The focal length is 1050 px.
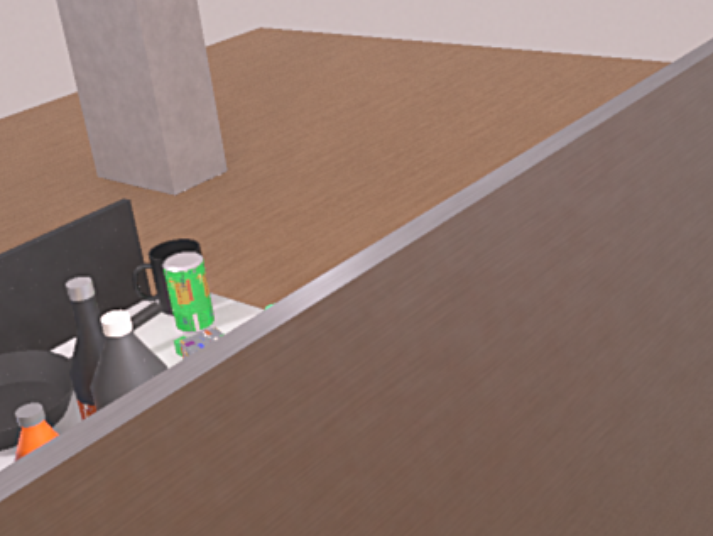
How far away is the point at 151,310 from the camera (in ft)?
5.570

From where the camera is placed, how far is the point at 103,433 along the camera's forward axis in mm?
488

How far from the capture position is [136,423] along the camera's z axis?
0.500m

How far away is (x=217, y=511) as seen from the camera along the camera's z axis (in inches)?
21.91

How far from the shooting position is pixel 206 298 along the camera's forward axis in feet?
5.734

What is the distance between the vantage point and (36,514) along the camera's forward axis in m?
0.466

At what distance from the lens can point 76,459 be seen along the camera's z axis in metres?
0.477

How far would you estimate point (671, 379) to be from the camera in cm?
102.4

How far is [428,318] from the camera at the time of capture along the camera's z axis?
674 millimetres
